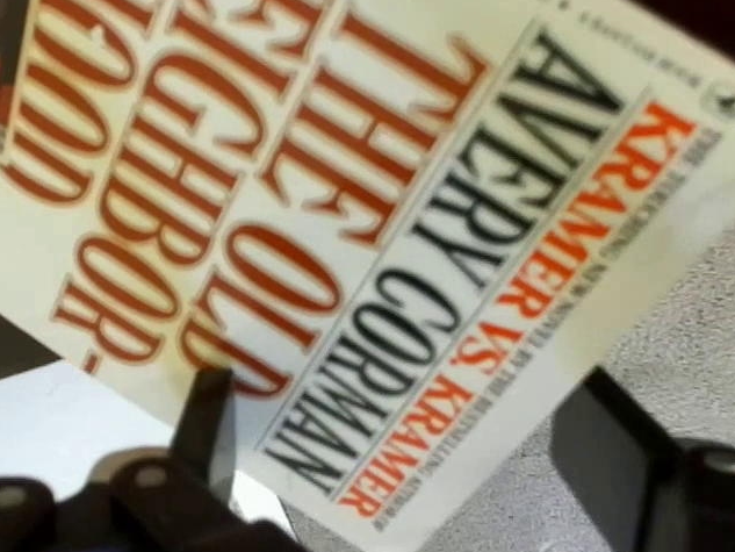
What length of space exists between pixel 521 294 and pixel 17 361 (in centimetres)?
12.2

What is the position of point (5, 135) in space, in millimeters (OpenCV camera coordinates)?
(-65, -25, 147)

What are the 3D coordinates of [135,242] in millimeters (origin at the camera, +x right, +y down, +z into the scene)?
(-41, -6, 147)

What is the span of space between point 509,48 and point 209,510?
0.073 metres

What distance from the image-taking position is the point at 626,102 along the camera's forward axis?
0.120 meters

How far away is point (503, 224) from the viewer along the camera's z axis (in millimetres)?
131

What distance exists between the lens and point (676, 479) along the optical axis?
0.132 metres

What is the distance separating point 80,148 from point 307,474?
7.3 cm

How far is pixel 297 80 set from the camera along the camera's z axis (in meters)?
0.127

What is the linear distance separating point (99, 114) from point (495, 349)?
0.249ft

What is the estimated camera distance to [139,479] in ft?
0.381

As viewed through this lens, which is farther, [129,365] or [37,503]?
[129,365]

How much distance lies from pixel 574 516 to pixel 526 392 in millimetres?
960

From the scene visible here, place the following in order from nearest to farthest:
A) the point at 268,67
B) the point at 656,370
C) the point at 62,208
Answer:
the point at 268,67, the point at 62,208, the point at 656,370

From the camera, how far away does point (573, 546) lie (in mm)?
1059

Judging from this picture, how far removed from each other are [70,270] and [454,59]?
8.0 cm

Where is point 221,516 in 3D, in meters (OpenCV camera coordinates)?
(-0.019, 0.031, 0.106)

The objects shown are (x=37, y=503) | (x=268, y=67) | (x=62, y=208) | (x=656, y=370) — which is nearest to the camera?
(x=37, y=503)

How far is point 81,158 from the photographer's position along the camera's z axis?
0.468 ft

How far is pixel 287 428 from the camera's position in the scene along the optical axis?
156mm

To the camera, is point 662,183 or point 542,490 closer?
point 662,183

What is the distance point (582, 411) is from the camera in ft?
0.535
